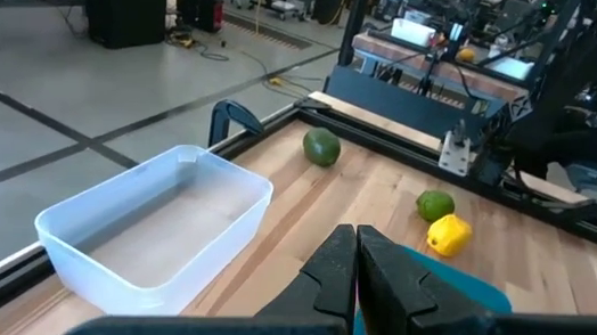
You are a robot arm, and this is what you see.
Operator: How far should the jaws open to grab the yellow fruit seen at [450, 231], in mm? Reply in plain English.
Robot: A gripper closing on the yellow fruit seen at [450, 231] needs an opening of about 54 millimeters.
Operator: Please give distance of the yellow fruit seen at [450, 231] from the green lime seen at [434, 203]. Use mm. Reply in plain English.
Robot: The segment joining the yellow fruit seen at [450, 231] and the green lime seen at [434, 203] has a length of 71 millimeters.
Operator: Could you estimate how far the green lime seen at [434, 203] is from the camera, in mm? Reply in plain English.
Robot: From the look of it, the green lime seen at [434, 203] is 524 millimeters from the camera.
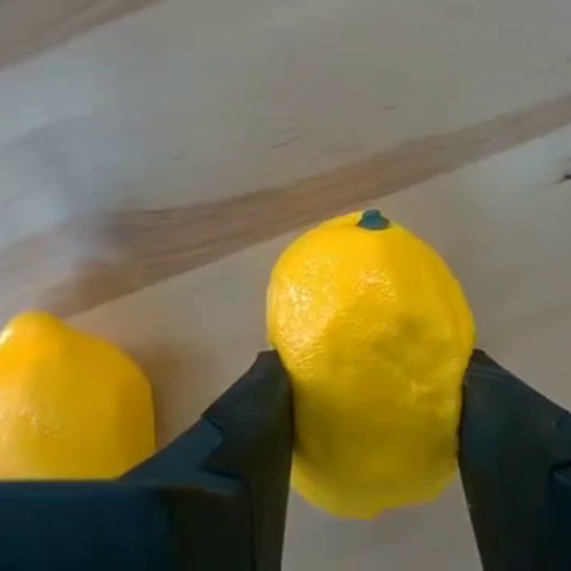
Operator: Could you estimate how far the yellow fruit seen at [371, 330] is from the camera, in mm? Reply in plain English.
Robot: From the look of it, the yellow fruit seen at [371, 330] is 92 millimeters from the camera.
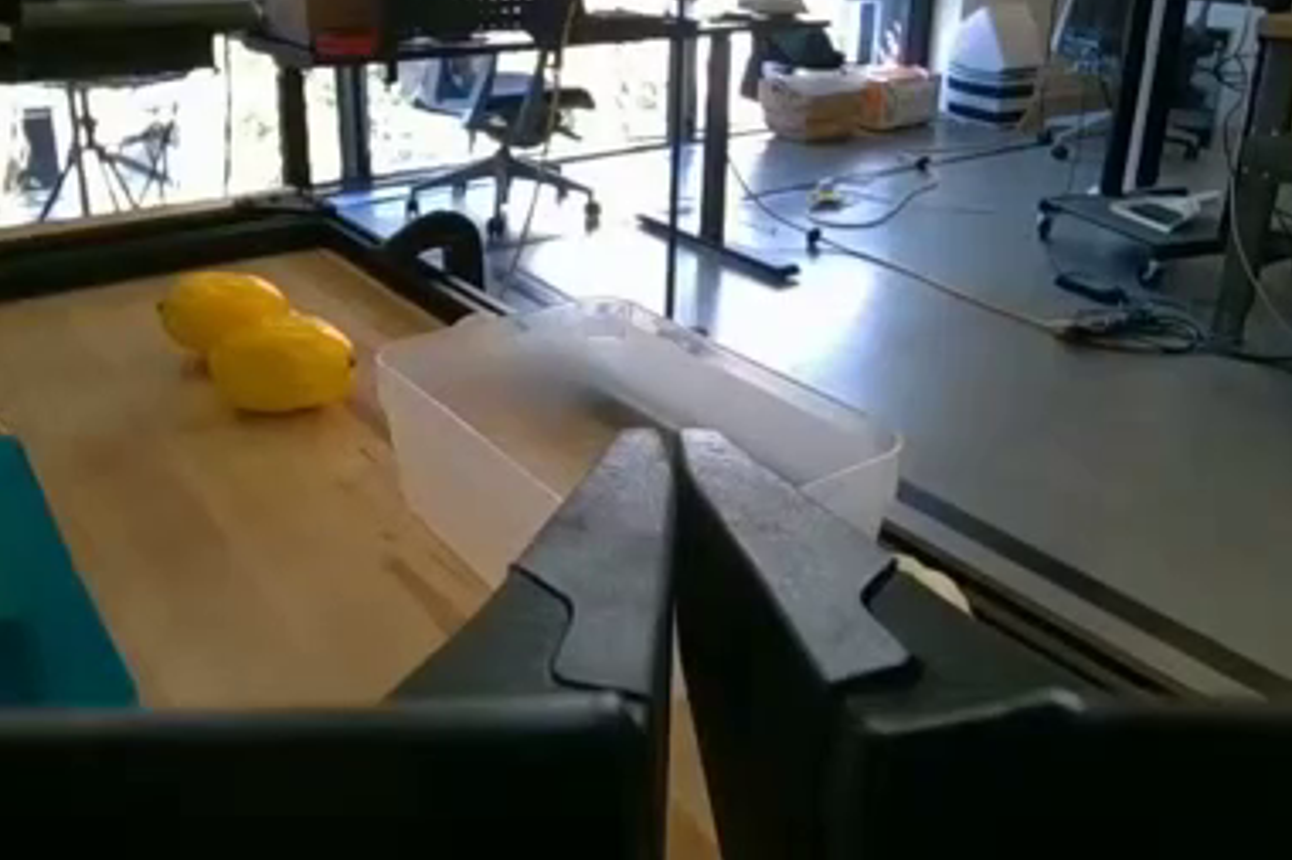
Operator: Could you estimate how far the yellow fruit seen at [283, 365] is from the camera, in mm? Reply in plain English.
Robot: From the look of it, the yellow fruit seen at [283, 365] is 529 millimeters from the camera.
